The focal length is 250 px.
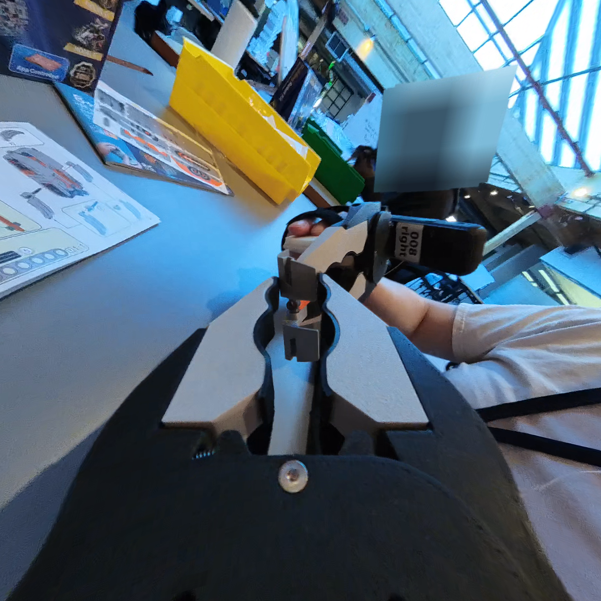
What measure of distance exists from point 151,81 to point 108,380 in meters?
0.595

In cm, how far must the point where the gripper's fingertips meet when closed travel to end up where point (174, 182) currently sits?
27.0

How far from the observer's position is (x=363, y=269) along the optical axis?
9.72 inches

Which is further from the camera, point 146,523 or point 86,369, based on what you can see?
point 86,369

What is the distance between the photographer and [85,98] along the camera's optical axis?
0.294 m

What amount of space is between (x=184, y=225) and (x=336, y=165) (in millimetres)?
769

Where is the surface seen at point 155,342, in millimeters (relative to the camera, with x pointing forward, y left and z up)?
(181, 104, -30)

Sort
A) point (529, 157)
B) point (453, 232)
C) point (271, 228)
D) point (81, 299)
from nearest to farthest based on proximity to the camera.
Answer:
point (81, 299) → point (453, 232) → point (271, 228) → point (529, 157)

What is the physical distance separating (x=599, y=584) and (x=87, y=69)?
2.213 feet

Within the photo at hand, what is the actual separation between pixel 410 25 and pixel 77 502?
23.125ft

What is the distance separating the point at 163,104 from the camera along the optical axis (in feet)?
1.475

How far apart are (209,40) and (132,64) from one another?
4.394 meters

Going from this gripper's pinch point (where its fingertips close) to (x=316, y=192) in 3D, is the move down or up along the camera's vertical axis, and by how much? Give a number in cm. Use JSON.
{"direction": "up", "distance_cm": 32.4}

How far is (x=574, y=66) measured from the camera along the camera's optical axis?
176.98 inches

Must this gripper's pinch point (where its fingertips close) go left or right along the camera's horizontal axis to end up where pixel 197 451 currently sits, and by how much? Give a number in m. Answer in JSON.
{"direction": "left", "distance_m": 0.024}

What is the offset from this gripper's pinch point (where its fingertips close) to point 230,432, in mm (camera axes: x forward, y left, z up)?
(-92, 16, -46)

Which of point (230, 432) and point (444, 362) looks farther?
point (444, 362)

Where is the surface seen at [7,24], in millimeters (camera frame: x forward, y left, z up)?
(214, 249, 233)

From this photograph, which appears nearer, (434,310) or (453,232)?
(453,232)

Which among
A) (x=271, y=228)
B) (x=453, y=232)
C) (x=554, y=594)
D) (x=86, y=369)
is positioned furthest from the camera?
(x=271, y=228)

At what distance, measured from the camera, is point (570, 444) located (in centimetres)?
24.7

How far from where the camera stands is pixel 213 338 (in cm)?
9.0

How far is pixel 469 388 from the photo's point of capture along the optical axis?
0.336 metres

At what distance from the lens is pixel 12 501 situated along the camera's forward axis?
0.336 feet

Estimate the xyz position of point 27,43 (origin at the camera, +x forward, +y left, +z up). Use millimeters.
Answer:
(233, 252, 238)

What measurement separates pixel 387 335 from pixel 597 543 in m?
0.287

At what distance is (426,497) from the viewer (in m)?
0.047
